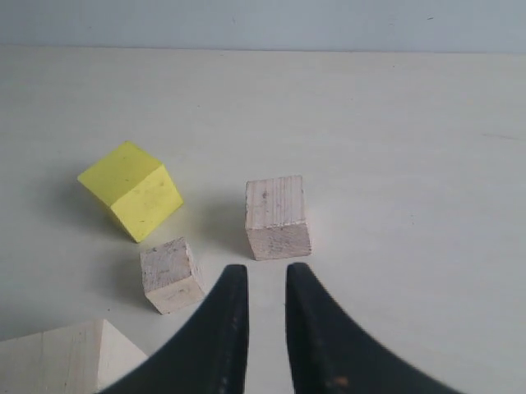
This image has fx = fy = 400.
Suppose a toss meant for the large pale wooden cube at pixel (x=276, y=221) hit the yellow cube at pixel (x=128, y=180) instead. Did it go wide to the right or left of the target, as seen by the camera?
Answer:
left
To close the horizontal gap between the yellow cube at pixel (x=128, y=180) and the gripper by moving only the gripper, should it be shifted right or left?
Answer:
left
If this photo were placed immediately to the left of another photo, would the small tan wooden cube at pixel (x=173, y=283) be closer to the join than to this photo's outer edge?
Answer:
no
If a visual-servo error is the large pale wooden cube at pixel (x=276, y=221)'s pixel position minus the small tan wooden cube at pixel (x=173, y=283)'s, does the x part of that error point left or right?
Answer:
right
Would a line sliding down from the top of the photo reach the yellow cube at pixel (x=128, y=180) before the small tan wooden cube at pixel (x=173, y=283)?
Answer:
yes
